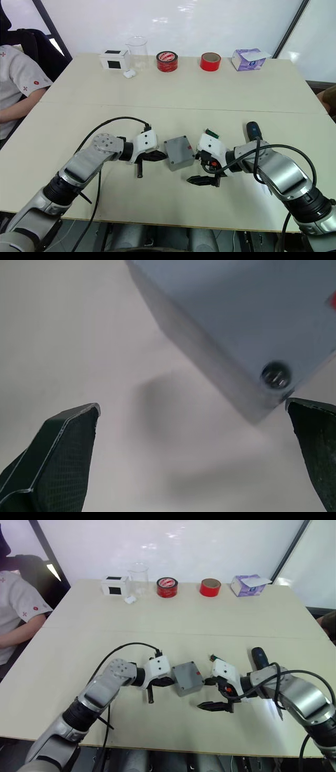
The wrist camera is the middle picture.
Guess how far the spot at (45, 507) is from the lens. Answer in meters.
0.060 m
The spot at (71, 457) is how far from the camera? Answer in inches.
2.9 in
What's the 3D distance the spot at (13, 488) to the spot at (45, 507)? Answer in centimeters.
0.9 cm
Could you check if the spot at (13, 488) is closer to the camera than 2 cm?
no
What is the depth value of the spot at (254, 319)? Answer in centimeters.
8.4 cm
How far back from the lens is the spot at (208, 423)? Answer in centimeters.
13.0 cm
